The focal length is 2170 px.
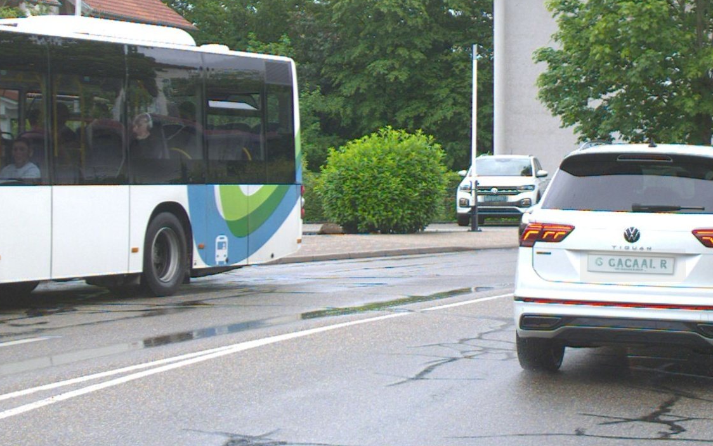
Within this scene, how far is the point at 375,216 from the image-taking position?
3907 cm

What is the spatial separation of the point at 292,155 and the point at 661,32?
22.7 meters

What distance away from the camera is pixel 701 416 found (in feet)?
44.6

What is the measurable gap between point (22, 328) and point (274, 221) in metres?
6.57

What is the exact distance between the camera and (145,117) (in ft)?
87.9

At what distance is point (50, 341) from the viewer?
58.1 feet

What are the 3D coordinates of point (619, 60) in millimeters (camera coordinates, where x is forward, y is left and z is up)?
(47669, -5750, 3533)

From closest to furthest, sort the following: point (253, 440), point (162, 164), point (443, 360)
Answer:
point (253, 440) < point (443, 360) < point (162, 164)

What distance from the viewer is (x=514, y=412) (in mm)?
13548

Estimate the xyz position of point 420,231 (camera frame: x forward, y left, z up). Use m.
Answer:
(39.57, -1.15, -0.16)

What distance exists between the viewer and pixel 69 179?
847 inches

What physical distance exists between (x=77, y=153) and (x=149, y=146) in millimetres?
1221

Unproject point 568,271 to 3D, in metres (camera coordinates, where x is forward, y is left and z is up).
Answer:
(14.34, -1.39, -0.32)

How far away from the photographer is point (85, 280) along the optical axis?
21.7 metres

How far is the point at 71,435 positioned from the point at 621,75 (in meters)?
41.3

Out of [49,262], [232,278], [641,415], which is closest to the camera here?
[641,415]

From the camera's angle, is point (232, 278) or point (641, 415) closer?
point (641, 415)

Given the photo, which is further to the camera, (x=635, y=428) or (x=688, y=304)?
(x=688, y=304)

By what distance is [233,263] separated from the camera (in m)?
24.4

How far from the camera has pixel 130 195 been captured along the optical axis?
73.7ft

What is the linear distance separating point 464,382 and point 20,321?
656 cm

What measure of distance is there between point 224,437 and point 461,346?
5881 millimetres

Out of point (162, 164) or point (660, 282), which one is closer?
point (660, 282)
